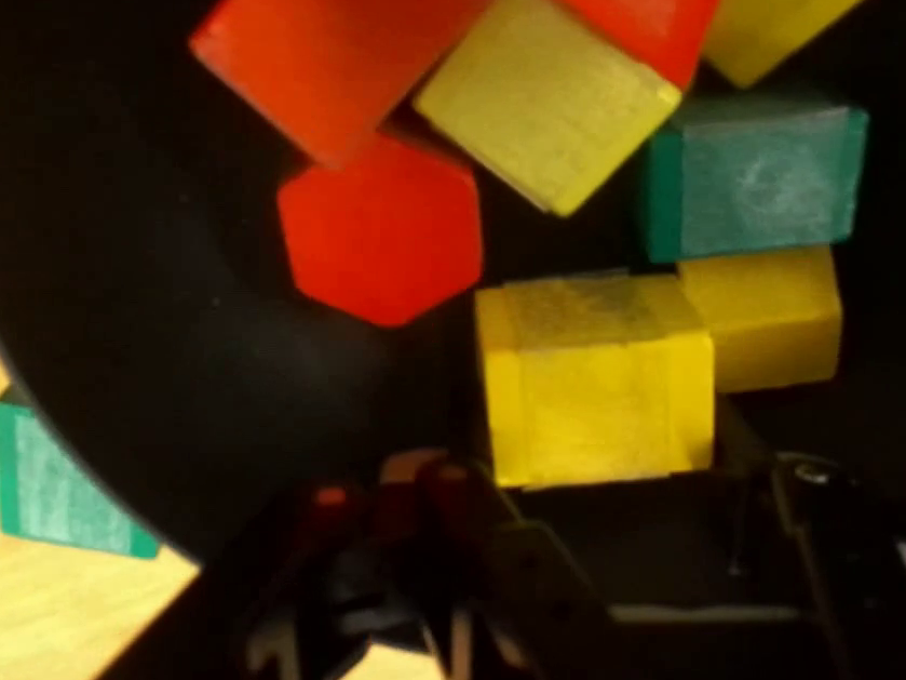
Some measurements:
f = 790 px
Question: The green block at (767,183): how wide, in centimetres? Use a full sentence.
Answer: The estimated width of the green block at (767,183) is 4 cm.

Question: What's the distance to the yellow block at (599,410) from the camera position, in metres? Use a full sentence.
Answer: From the lens, the yellow block at (599,410) is about 0.14 m away.

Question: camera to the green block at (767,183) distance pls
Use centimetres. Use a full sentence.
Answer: The green block at (767,183) is at a depth of 14 cm.

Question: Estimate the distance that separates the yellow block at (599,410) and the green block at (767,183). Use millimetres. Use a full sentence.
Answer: A string stretched from the yellow block at (599,410) to the green block at (767,183) would measure 49 mm.

